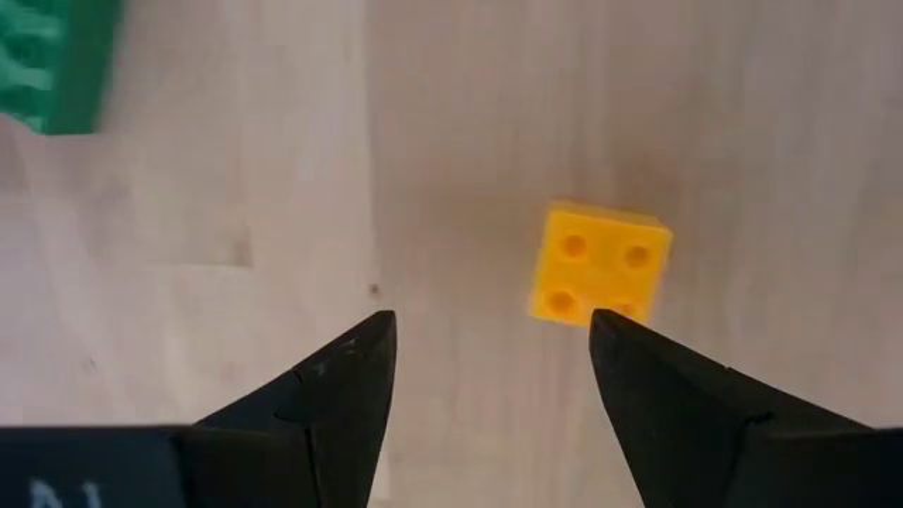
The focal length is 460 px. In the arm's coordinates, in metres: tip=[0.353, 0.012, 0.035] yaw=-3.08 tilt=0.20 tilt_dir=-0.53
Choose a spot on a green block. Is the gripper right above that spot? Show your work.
Green block: at (54, 61)
Going straight down, the gripper lands at: (508, 288)
Error right in the picture ≈ -0.136 m
Error up in the picture ≈ 0.071 m
Picture right, in the arm's axes = (cos(yaw), sin(yaw)) = (cos(-3.08), sin(-3.08)) = (-0.998, -0.062)
Picture up, in the arm's axes = (-sin(yaw), cos(yaw)) = (0.062, -0.998)
Move = error right × picture right + error up × picture up = -0.136 × (-0.998, -0.062) + 0.071 × (0.062, -0.998) = (0.140, -0.062) m
New position = tip + move = (0.353, 0.012) + (0.140, -0.062) = (0.493, -0.050) m
Distance to move = √(0.140² + (-0.062)²) = 0.153 m
Lined up (within 0.02 m)? 0.153 ≥ 0.02, so no
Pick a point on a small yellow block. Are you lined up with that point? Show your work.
Small yellow block: at (598, 264)
Going straight down, the gripper lands at: (508, 288)
Error right in the picture ≈ 0.025 m
Error up in the picture ≈ 0.014 m
Picture right, in the arm's axes = (cos(yaw), sin(yaw)) = (cos(-3.08), sin(-3.08)) = (-0.998, -0.062)
Picture up, in the arm's axes = (-sin(yaw), cos(yaw)) = (0.062, -0.998)
Move = error right × picture right + error up × picture up = 0.025 × (-0.998, -0.062) + 0.014 × (0.062, -0.998) = (-0.024, -0.016) m
New position = tip + move = (0.353, 0.012) + (-0.024, -0.016) = (0.329, -0.004) m
Distance to move = √((-0.024)² + (-0.016)²) = 0.029 m
Lined up (within 0.02 m)? 0.029 ≥ 0.02, so no
